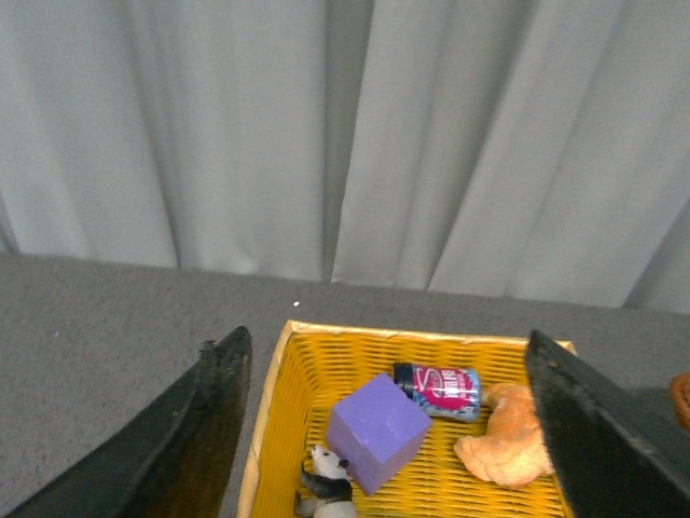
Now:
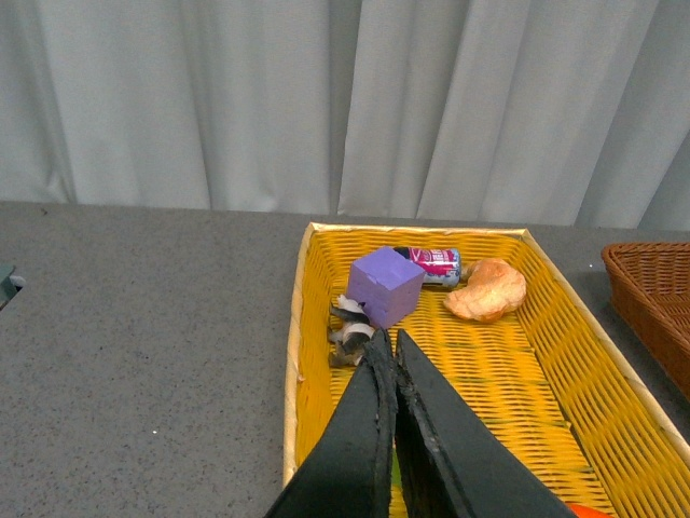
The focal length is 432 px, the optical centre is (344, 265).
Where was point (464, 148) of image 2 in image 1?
[495, 218]
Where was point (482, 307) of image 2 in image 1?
[506, 476]
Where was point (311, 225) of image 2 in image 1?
[289, 323]
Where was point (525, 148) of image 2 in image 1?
[573, 219]
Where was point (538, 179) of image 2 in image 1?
[585, 255]
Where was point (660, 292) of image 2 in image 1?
out of view
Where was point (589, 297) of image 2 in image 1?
hidden
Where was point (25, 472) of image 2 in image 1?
out of view
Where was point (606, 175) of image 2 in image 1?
[671, 250]
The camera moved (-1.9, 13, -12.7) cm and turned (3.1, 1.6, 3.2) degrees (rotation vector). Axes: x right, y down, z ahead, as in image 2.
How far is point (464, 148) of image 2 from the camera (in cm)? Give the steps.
Match in image 1: (495, 218)
Lens distortion: small
With the camera's turn undone = (495, 218) rotated by (-3.1, -1.6, -3.2) degrees = (479, 234)
Shift in y = 234 - 148 = 86 px
Pixels from centre = 234 - 265 = -31 px
Depth = (focal length * move down - pixels from centre * move ahead) / shift = (432 * 13 - (-31) * (-12.7)) / 86 = (5616 - 393.7) / 86 = 5222.3 / 86 = 60.7 cm
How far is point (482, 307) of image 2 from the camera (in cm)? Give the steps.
Match in image 1: (506, 476)
Lens distortion: small
With the camera's turn undone = (506, 476) rotated by (-3.1, -1.6, -3.2) degrees = (509, 494)
Shift in y = 494 - 307 = 187 px
Pixels from centre = 494 - 265 = 229 px
Depth = (focal length * move down - pixels from centre * move ahead) / shift = (432 * 13 - 229 * (-12.7)) / 187 = (5616 - (-2908.3)) / 187 = 8524.3 / 187 = 45.6 cm
